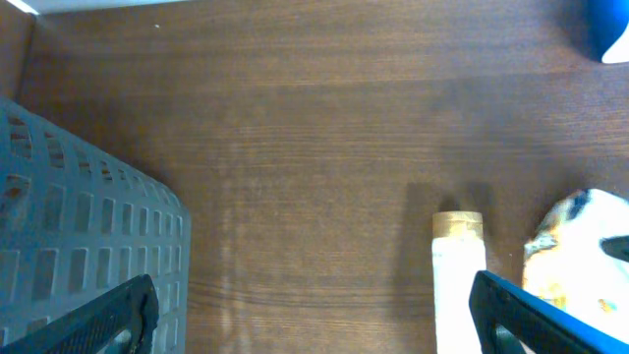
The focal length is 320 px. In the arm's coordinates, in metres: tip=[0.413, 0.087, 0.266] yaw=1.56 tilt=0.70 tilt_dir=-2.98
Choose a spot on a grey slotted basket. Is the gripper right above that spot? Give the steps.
Grey slotted basket: at (94, 220)
Spot straight below the gripper: (348, 263)
Error right in the picture ≈ -0.166 m
Error up in the picture ≈ 0.031 m
Picture right, in the arm's axes = (cos(yaw), sin(yaw)) = (cos(1.56), sin(1.56)) = (0.011, 1.000)
Picture up, in the arm's axes = (-sin(yaw), cos(yaw)) = (-1.000, 0.011)
Move = error right × picture right + error up × picture up = -0.166 × (0.011, 1.000) + 0.031 × (-1.000, 0.011) = (-0.033, -0.166) m
New position = tip + move = (0.413, 0.087) + (-0.033, -0.166) = (0.380, -0.079) m
Length of the move = √((-0.033)² + (-0.166)²) = 0.169 m
Lined up (within 0.02 m)? 0.169 ≥ 0.02, so no
